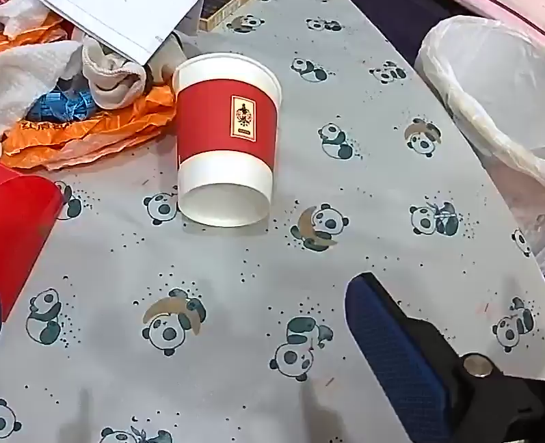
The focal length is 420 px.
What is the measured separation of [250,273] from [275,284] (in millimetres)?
15

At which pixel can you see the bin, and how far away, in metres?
[524, 122], 0.469 metres

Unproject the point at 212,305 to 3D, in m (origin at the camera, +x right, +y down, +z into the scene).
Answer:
(-0.031, 0.045, 0.221)

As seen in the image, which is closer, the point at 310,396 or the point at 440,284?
the point at 310,396

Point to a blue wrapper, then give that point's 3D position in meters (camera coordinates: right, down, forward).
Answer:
(59, 107), at (-0.143, -0.076, 0.251)

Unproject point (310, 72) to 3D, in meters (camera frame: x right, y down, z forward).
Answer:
(0.035, -0.121, 0.332)

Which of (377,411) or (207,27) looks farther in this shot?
(207,27)

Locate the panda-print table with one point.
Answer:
[169,396]

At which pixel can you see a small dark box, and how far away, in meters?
(222, 0), 0.373 meters

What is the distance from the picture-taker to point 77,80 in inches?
10.10

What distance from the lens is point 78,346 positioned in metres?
0.20

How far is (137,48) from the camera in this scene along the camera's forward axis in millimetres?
246

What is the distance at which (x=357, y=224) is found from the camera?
25.9 centimetres

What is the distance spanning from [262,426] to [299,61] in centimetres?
27.8

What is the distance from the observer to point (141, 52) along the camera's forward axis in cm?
24.7

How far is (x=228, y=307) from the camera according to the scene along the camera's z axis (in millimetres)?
221

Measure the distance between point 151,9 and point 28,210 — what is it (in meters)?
0.16

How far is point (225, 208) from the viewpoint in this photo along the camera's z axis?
233 mm

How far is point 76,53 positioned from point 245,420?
24.2 centimetres

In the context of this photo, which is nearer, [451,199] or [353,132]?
[451,199]

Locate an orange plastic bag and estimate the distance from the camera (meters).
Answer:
[87, 129], 0.258 meters

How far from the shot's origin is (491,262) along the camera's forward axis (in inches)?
9.84
